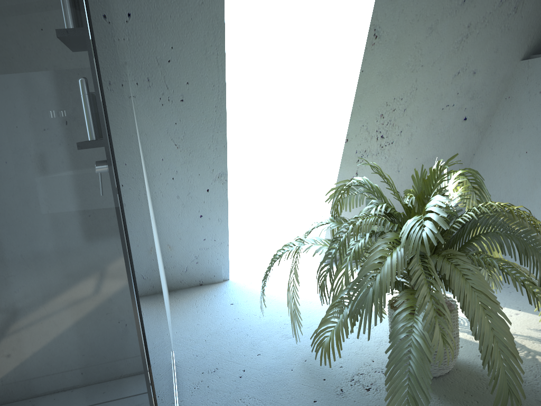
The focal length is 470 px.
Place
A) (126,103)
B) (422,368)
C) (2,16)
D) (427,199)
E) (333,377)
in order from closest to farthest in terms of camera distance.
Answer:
(2,16) < (422,368) < (126,103) < (427,199) < (333,377)

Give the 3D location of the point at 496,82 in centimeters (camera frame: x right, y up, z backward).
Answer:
(125, 66, -258)

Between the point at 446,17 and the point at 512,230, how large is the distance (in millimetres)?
1093

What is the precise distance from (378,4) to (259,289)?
5.94 feet

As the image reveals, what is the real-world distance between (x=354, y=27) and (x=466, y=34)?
0.55 metres

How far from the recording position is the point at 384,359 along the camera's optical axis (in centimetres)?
204

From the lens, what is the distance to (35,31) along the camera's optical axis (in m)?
0.73

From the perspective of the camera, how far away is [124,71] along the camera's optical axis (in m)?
1.71

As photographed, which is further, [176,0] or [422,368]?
[176,0]

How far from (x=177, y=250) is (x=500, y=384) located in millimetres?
1959

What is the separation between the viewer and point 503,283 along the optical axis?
8.83 feet

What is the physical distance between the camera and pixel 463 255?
1625 millimetres

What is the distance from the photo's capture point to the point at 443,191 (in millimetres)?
1616

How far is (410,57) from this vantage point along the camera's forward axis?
7.58 feet

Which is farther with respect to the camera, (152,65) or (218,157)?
(218,157)

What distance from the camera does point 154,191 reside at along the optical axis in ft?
8.19

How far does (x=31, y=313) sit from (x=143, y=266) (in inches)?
16.6

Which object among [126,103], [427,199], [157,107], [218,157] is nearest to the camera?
[126,103]

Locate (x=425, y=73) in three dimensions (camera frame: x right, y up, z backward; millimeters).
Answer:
(795, 665, -2403)

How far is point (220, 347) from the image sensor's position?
91.1 inches

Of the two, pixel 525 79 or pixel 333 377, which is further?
pixel 525 79

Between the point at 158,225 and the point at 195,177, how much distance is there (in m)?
0.40

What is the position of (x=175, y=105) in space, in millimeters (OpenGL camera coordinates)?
(-437, 449, -2157)
